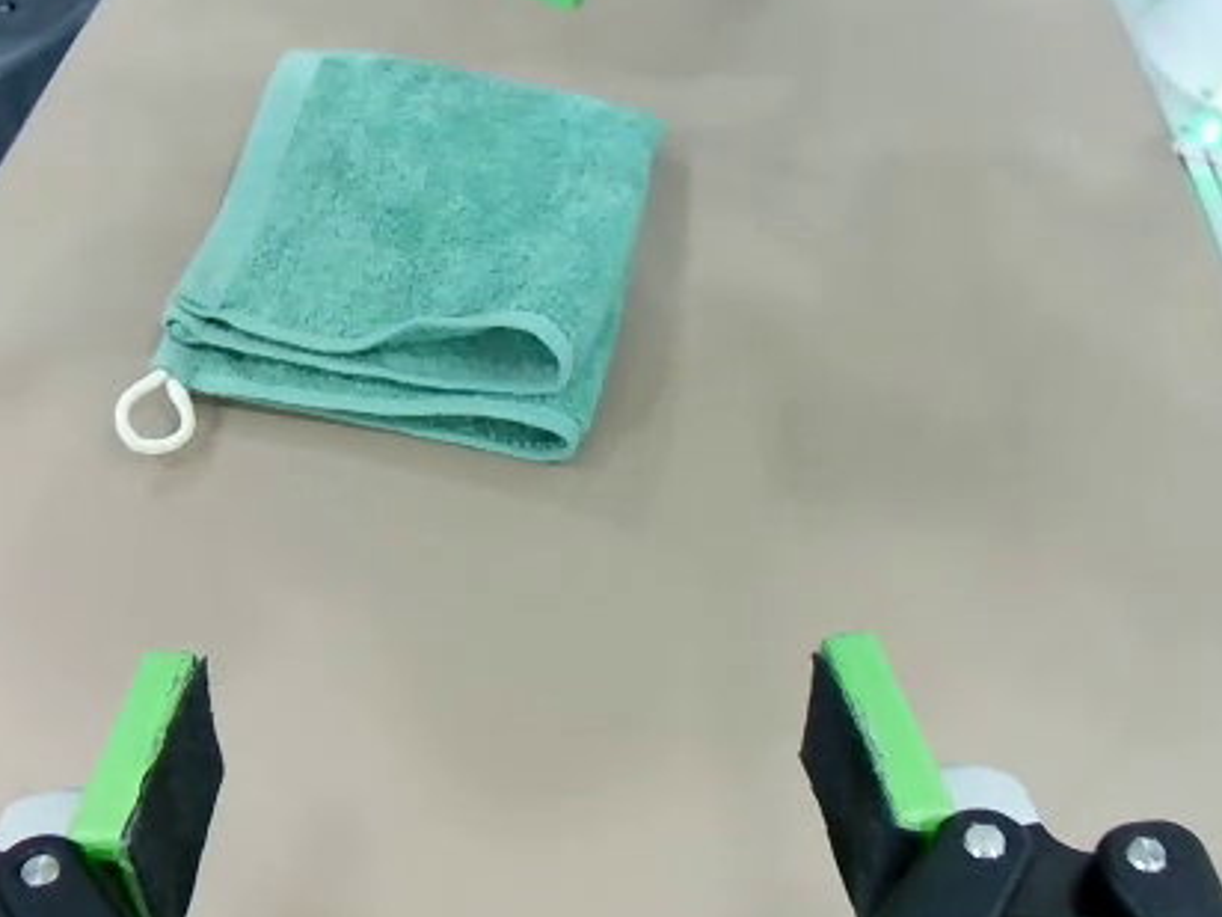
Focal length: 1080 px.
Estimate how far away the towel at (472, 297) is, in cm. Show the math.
True span ≈ 17.2 cm
Endpoints: (207, 239), (618, 330)
Span in pixels = √((618 - 207)² + (330 - 239)²) = 421 px
Distance = focal length · true span / span in pixels = 1080 · 17.2 / 421 = 44.1 cm
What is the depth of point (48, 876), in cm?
8.7
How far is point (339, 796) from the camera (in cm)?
31.0
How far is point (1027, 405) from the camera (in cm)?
40.4
